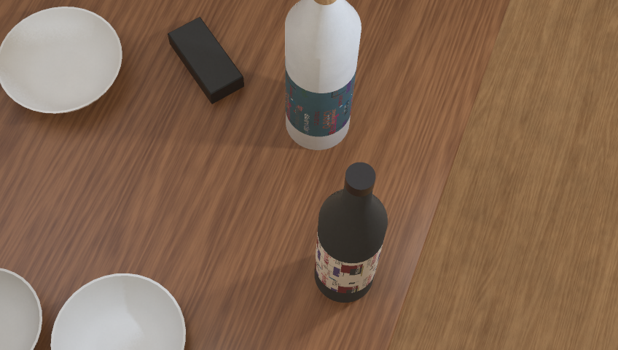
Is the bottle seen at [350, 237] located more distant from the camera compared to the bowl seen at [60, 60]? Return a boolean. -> false
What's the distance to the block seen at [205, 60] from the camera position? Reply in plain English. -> Looks like 128 cm.
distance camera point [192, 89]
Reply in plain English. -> Looks like 129 cm.
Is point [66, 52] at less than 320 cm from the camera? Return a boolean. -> true
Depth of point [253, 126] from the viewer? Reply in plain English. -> It's 127 cm away.
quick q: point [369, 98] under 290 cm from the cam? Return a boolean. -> true
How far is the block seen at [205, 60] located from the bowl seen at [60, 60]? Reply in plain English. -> That's roughly 21 cm.
